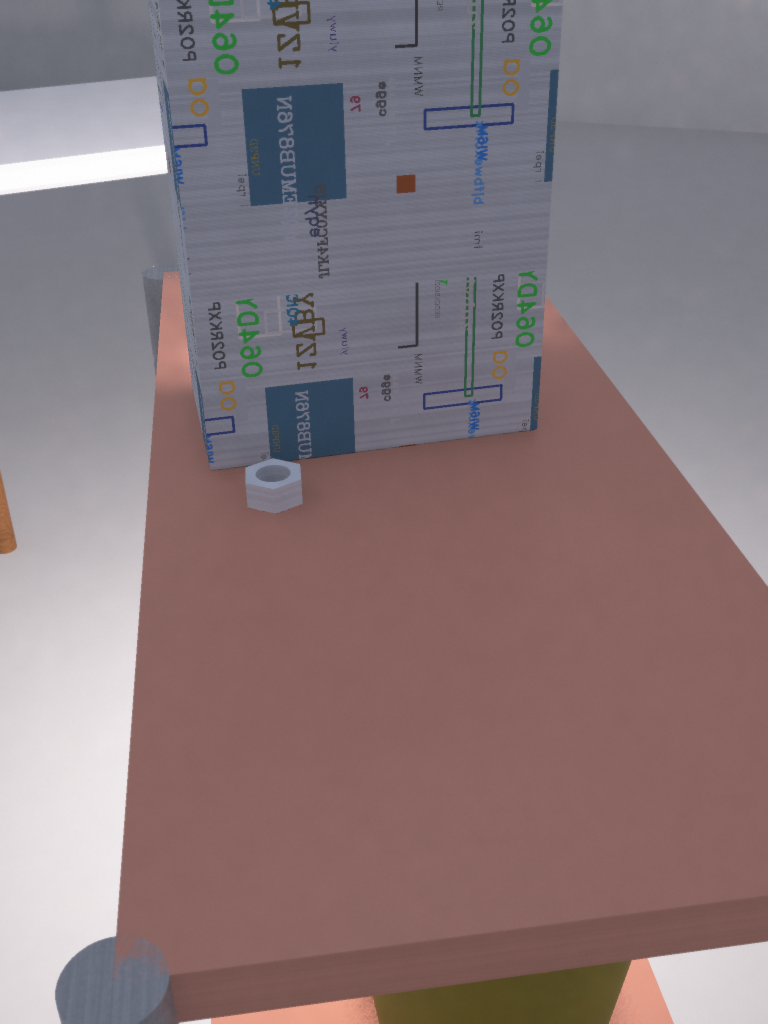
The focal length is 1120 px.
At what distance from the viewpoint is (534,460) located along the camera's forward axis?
349mm

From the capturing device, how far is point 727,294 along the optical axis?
6.880 ft

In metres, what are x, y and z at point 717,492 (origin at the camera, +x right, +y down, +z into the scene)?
(0.438, -0.026, 1.475)

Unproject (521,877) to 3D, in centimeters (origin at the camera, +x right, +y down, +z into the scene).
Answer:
(2.6, 6.8, 21.0)

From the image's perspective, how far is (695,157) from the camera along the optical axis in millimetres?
2967

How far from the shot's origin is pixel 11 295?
7.075ft

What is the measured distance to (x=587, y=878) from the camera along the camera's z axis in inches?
8.25

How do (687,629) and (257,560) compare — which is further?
(257,560)

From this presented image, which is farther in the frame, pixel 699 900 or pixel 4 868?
pixel 4 868

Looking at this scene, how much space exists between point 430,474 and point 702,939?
0.167 meters

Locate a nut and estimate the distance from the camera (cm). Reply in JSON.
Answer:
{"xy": [273, 486], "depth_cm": 32.0}

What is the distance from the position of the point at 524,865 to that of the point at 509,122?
20.2 cm

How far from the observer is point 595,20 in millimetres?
3191

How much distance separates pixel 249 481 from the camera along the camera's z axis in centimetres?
32.3

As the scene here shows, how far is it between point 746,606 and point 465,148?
5.74 inches

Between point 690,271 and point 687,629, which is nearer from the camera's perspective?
point 687,629

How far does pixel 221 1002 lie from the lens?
0.199 metres
